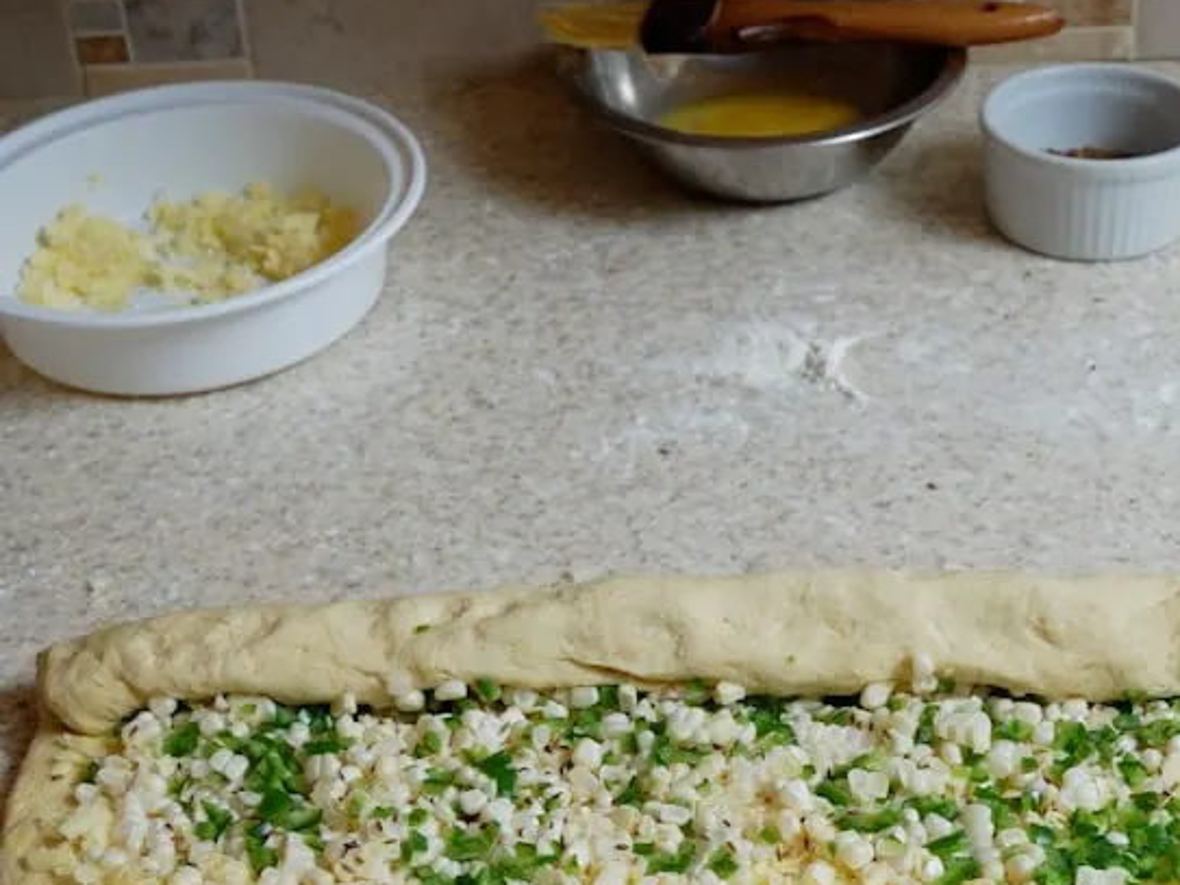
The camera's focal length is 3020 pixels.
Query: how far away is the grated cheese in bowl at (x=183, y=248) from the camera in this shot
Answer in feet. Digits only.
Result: 4.0
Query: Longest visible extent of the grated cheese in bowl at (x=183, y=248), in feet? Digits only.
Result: 0.4
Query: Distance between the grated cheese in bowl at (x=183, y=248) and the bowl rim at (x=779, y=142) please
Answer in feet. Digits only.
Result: 0.8
